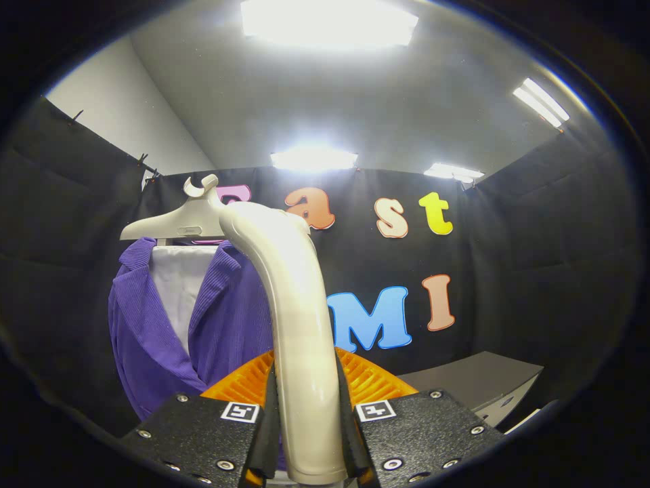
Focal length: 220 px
Prompt: Give me the direct distance from the garment steamer at x=292, y=305 to the surface at x=337, y=167.
Response: 44.2 in

Prompt: depth from camera for the purple jacket at x=151, y=333
Response: 8.9 in

Prompt: Between the surface at x=337, y=167 and the garment steamer at x=292, y=305, what's closest to the camera?
Response: the garment steamer at x=292, y=305

Prompt: Estimate the distance between the camera and the surface at x=353, y=407.
Response: 2.6 in

Prompt: Camera distance of the surface at x=340, y=88?
Response: 70.8 in

Prompt: What depth would a depth sensor at the camera report for the surface at x=139, y=194?
Response: 34.7 in

